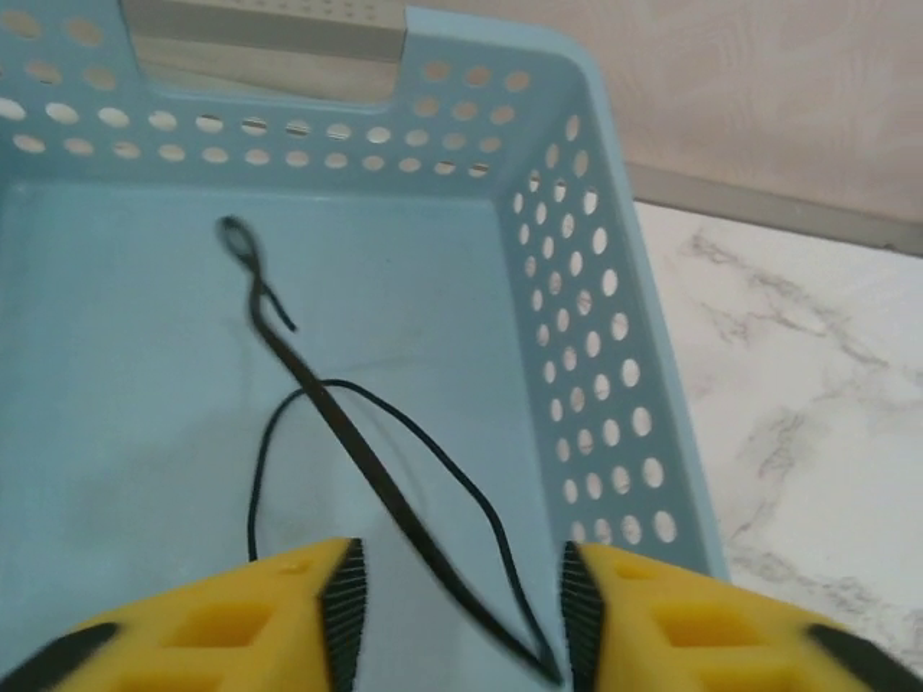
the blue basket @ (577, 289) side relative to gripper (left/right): right
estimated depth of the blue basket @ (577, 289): 197 mm
